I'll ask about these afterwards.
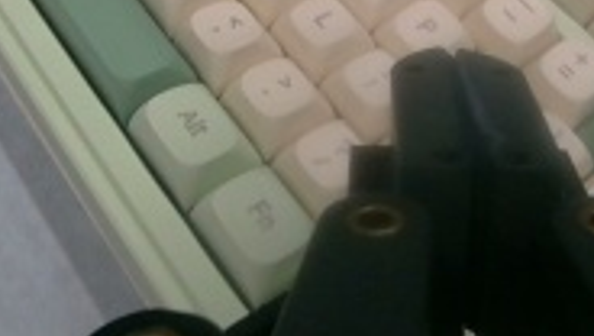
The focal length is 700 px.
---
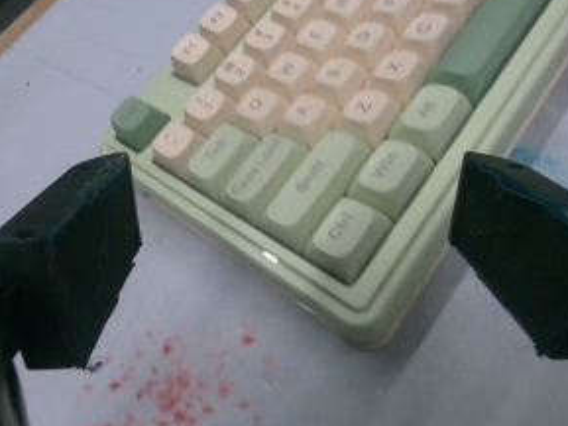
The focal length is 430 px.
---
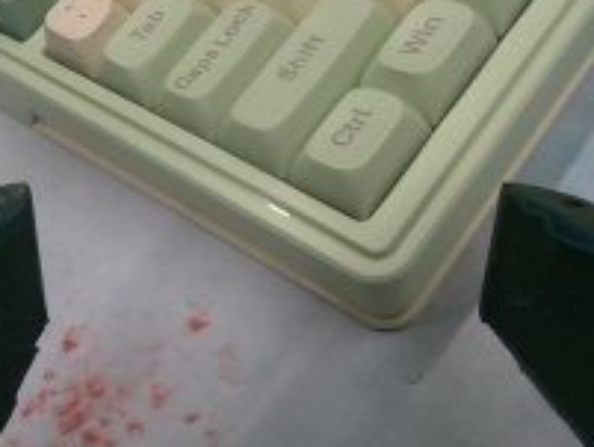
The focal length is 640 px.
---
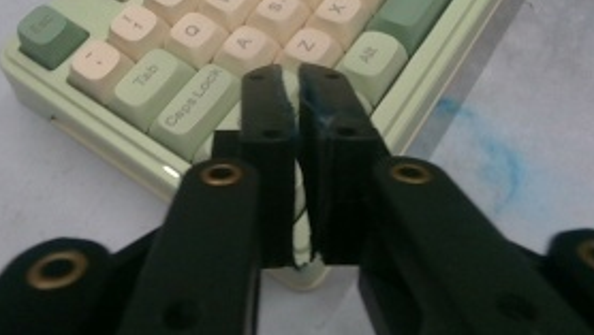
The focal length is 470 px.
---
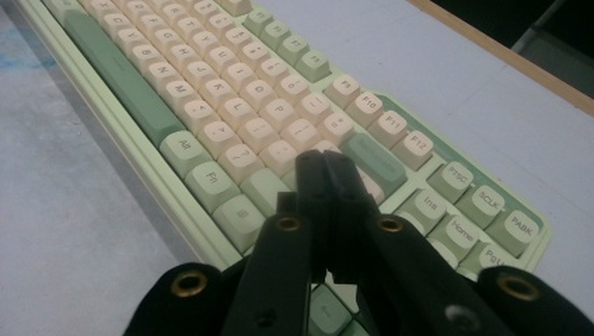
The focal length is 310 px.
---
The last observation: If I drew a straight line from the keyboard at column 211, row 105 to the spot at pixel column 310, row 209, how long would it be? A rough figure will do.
Approx. 5 inches.
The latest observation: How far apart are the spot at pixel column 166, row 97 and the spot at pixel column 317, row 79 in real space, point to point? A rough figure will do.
Approx. 4 inches.
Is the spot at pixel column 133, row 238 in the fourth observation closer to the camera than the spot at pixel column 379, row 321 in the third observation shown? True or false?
False.
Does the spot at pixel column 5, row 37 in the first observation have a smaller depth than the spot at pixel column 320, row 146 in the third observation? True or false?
False.
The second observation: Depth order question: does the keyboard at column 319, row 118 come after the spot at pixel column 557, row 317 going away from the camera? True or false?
True.
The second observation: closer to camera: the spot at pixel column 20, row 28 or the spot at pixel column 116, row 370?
The spot at pixel column 116, row 370.
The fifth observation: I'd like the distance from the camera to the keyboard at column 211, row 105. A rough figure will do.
Approx. 7 inches.
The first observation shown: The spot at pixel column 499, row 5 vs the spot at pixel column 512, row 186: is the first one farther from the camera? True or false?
True.
